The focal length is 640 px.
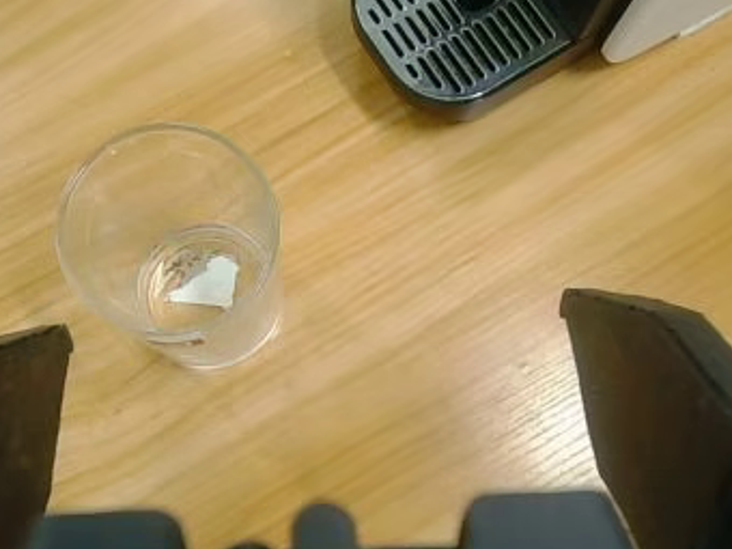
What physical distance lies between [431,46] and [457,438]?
0.170 meters

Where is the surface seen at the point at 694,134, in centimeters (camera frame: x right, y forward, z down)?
(15.2, 32.5, -6.3)

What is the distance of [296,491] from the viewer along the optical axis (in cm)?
26.0

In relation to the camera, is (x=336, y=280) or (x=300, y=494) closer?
(x=300, y=494)

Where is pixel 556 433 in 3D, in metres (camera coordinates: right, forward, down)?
(0.083, 0.277, 0.069)

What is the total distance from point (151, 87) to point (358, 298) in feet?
0.461

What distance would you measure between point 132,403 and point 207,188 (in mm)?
99

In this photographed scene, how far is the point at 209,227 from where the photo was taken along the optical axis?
292 millimetres

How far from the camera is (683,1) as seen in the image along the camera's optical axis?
301 mm

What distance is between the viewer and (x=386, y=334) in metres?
0.284

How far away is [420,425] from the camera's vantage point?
0.273 m

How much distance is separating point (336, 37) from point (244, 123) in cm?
6.2

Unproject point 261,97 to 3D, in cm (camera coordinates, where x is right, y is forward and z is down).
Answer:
(-5.0, 31.4, -8.2)

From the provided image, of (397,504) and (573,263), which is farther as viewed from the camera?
(573,263)

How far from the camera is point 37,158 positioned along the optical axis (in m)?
0.296

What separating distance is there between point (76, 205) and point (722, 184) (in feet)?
0.924

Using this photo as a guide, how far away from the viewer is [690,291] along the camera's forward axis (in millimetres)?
301

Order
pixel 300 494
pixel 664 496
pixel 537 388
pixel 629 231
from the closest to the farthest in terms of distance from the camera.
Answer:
pixel 664 496 < pixel 300 494 < pixel 537 388 < pixel 629 231

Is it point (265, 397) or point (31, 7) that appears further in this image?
point (31, 7)

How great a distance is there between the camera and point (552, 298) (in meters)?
0.295

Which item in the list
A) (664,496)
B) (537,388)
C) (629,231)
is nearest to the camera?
(664,496)

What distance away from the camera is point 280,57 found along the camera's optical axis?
321 millimetres
